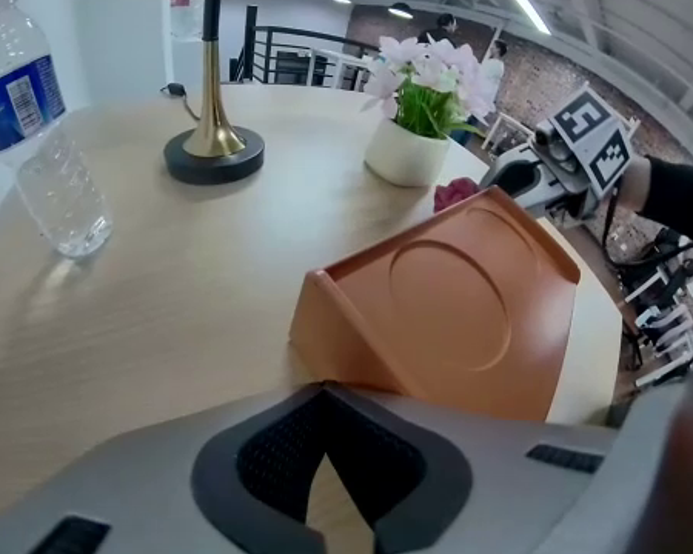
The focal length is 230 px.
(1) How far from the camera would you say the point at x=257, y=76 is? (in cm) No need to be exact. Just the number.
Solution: 266
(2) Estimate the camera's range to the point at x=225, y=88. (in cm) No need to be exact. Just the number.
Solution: 45
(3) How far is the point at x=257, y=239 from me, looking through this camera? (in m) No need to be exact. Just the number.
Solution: 0.20
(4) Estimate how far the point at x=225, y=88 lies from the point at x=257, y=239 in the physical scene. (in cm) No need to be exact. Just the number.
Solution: 58
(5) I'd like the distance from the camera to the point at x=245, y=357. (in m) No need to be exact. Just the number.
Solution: 0.14
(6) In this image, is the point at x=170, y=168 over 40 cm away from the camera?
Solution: no
